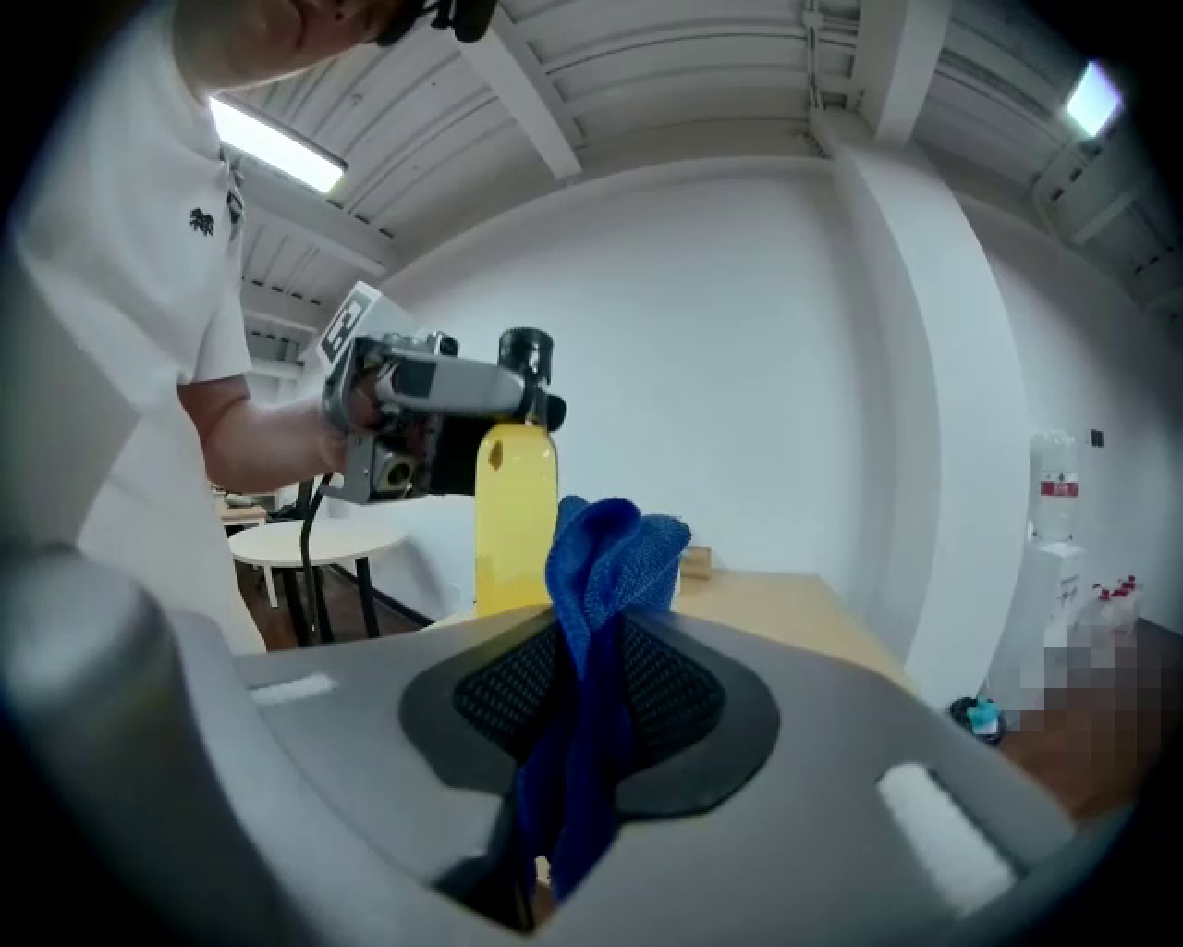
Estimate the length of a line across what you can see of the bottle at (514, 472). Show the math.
Actual span ≈ 3.8 cm
Endpoints: (477, 472), (557, 472)
Span in pixels = 557 − 477 = 80 px
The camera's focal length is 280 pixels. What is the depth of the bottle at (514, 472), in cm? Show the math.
Distance from the camera = focal length × actual span / span in pixels = 280 × 3.8 / 80 = 13.3 cm
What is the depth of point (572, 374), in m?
1.156
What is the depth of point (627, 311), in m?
1.066
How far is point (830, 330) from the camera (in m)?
0.787
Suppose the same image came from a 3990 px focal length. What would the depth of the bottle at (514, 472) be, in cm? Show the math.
Distance from the camera = focal length × actual span / span in pixels = 3990 × 3.8 / 80 = 189.5 cm
